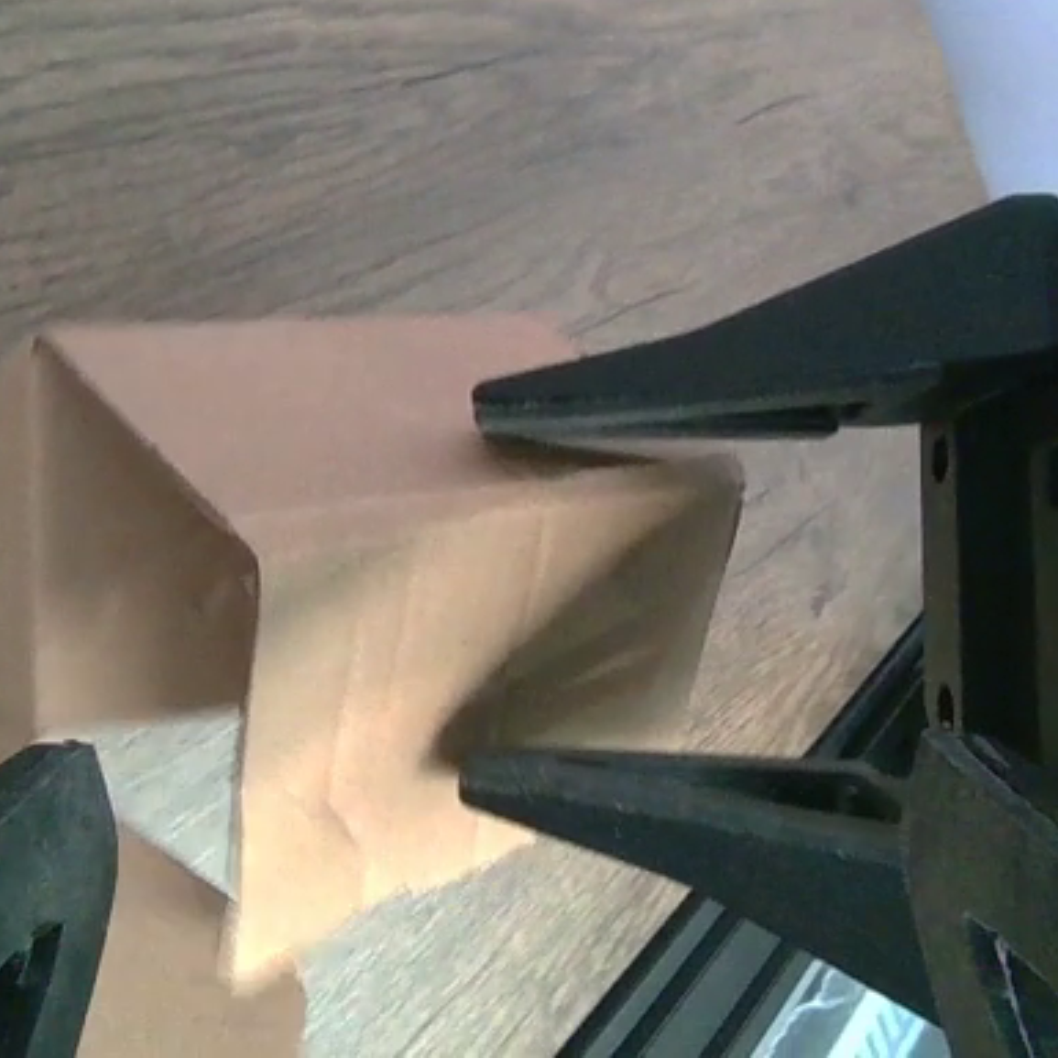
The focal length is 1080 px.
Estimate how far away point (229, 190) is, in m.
0.313
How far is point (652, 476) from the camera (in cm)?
16.9
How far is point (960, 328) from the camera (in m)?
0.126
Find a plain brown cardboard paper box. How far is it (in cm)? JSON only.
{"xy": [256, 515], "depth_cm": 12.4}
